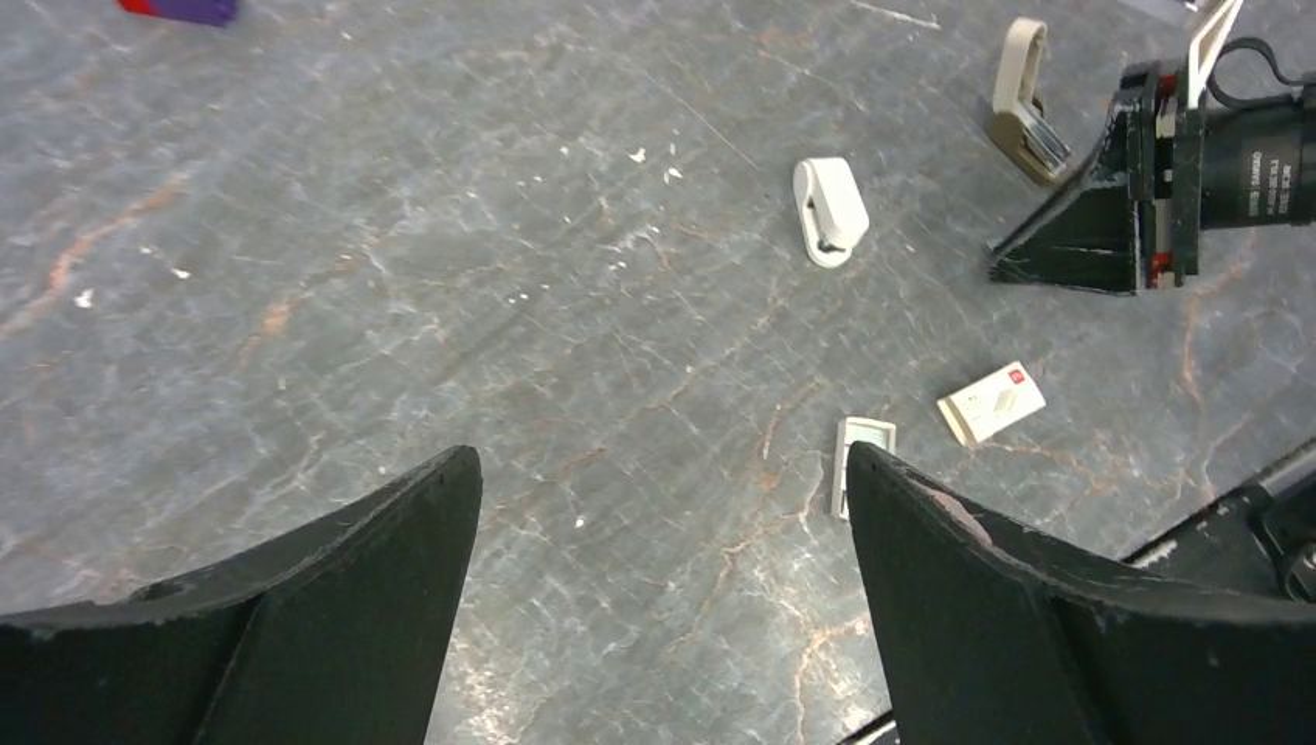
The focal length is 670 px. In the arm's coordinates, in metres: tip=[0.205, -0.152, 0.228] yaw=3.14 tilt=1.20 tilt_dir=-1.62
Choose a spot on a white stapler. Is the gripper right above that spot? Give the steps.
White stapler: at (834, 216)
Where the gripper would land: (615, 535)
Offset right in the image ≈ 0.120 m
Offset up in the image ≈ 0.175 m
Image right, in the arm's axes = (cos(yaw), sin(yaw)) = (cos(3.14), sin(3.14)) = (-1.000, 0.002)
Image up, in the arm's axes = (-sin(yaw), cos(yaw)) = (-0.002, -1.000)
Move = offset right × image right + offset up × image up = 0.120 × (-1.000, 0.002) + 0.175 × (-0.002, -1.000) = (-0.120, -0.175) m
New position = tip + move = (0.205, -0.152) + (-0.120, -0.175) = (0.085, -0.327) m
Distance to move = √((-0.120)² + (-0.175)²) = 0.212 m
Lined up (within 0.02 m)? 0.212 ≥ 0.02, so no
